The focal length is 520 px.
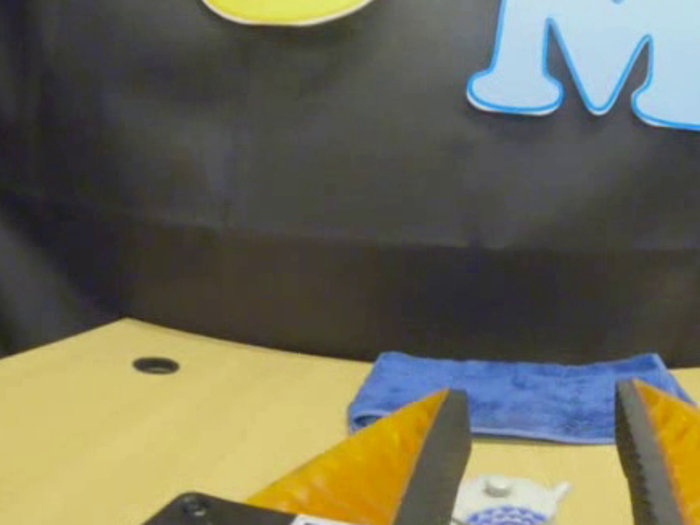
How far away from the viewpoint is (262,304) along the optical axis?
707mm

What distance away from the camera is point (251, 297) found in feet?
2.322

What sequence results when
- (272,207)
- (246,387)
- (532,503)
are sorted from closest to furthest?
1. (532,503)
2. (246,387)
3. (272,207)

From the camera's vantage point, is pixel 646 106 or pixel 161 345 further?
pixel 161 345

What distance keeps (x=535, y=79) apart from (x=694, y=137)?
0.240 meters

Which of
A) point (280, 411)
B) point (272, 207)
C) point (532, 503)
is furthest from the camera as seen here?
point (272, 207)

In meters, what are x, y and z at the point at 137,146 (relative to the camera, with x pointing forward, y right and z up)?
(0.689, -0.320, 0.166)

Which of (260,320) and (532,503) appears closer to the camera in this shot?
(532,503)

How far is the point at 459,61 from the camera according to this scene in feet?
1.955

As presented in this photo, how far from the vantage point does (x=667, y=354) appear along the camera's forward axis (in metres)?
0.607

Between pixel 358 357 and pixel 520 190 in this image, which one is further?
pixel 358 357

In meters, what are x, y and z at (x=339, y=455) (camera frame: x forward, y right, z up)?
(0.119, -0.006, -0.053)

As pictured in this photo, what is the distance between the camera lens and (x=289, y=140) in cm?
64.9

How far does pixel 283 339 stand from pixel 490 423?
1.123 ft

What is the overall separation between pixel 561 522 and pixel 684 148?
0.548m

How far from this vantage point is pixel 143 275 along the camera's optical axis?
74.2cm

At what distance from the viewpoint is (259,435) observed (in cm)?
47.2

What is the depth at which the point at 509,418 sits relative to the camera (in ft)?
1.502

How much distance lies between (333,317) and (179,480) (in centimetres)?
36.1

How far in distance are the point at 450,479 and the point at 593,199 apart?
565mm

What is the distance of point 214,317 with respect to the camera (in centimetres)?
73.5

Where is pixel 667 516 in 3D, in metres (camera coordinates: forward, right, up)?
(0.069, 0.049, -0.055)

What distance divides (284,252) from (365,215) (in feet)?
0.401
